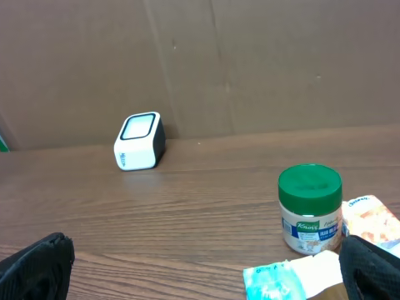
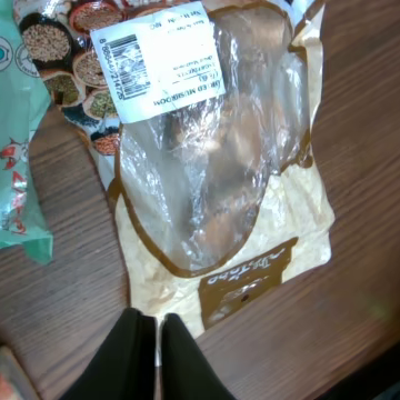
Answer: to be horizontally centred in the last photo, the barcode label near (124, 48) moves right.
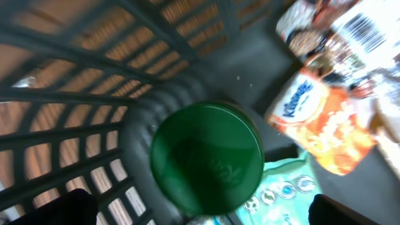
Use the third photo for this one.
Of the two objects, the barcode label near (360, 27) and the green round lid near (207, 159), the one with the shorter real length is the barcode label.
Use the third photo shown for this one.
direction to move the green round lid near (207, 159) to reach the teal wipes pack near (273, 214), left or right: right
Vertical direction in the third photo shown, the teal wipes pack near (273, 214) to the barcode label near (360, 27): up.
